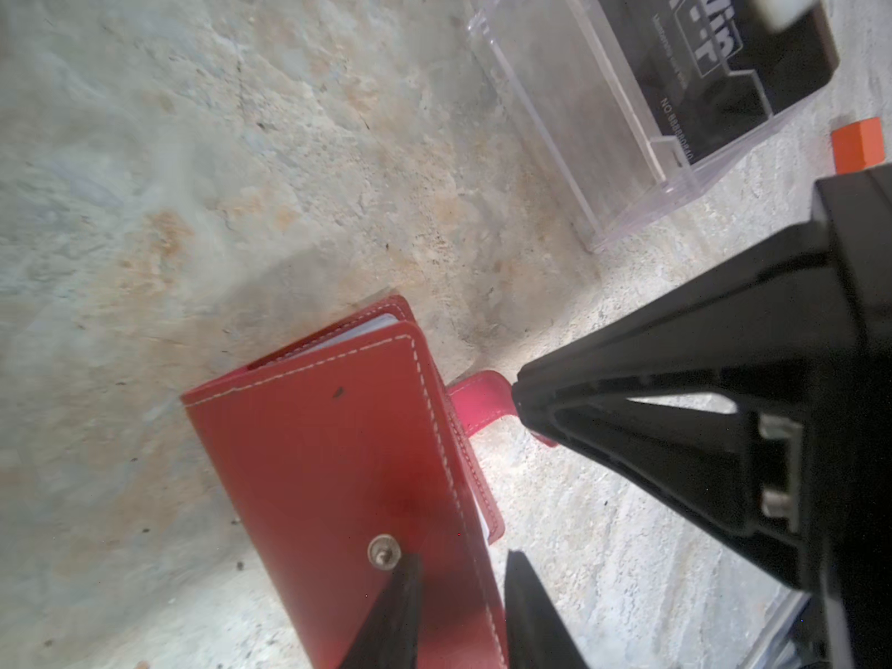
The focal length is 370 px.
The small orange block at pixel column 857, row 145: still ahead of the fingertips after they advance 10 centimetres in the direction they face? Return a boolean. true
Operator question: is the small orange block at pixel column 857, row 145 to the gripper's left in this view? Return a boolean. false
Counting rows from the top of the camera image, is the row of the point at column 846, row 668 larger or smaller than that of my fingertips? larger
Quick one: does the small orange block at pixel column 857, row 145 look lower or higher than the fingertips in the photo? higher
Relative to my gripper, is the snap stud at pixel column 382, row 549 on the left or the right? left
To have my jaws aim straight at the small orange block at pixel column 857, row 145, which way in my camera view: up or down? up
